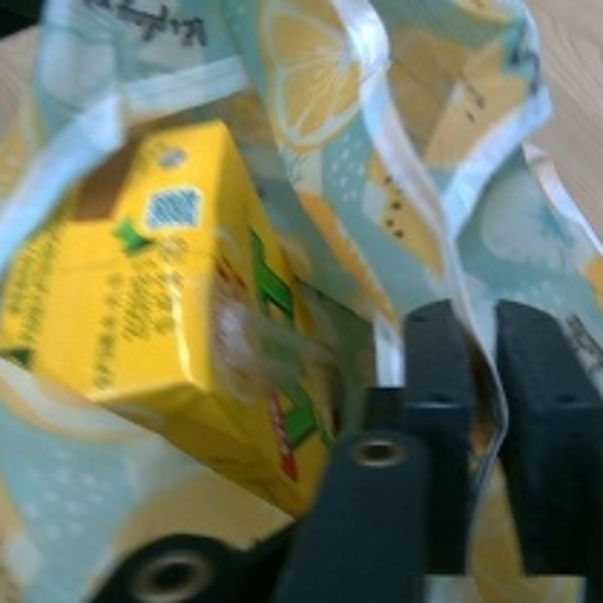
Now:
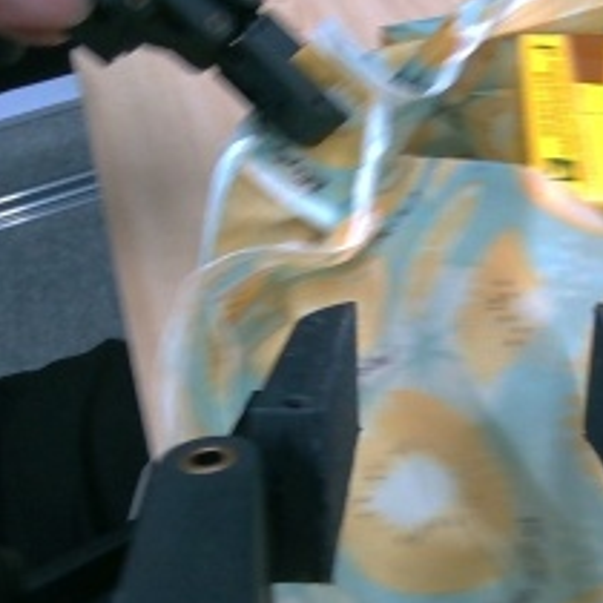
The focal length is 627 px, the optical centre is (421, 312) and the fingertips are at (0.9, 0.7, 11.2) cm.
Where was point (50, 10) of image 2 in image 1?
out of view
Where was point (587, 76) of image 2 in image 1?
[92, 208]
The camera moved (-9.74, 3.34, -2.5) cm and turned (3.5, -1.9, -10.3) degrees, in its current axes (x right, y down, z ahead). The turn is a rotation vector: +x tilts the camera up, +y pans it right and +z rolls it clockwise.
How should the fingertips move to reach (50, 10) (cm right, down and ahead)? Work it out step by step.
In image 1: out of view, so can't triangulate
Depth ≈ 15.8 cm
Right of the camera ≈ -9.5 cm
Down from the camera ≈ -7.7 cm
Offset = (right, down, depth) − fingertips = (-9.5, -7.7, 15.8) − (0.9, 0.7, 11.2) = (-10.4, -8.4, 4.6) cm
If I closed now, would that point be between the fingertips? no
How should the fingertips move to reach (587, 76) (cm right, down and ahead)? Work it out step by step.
In image 1: (92, 208)
Lens distortion: small
Without the rotation = (92, 208) rotated by (-3.5, 1.9, 10.3) degrees = (141, 195)
Shift in x = 141 − 587 = -446 px
Pixels from centre = 141 − 421 = -280 px
Depth = (focal length × move right − pixels from centre × move ahead) ÷ shift = (627 × (-9.74) − (-280) × (-2.5)) ÷ (-446) = (-6106.98 − 700) ÷ (-446) = -6806.98 ÷ (-446) = 15.3 cm
Right of the camera = (x − centre x) × depth ÷ focal length = (587 − 421) × 15.3 ÷ 627 = 4.1 cm
Down from the camera = (y − centre y) × depth ÷ focal length = (76 − 312) × 15.3 ÷ 627 = -5.8 cm
Offset = (right, down, depth) − fingertips = (4.1, -5.8, 15.3) − (0.9, 0.7, 11.2) = (3.2, -6.5, 4.1) cm
If I closed now, would that point be between the fingertips? no
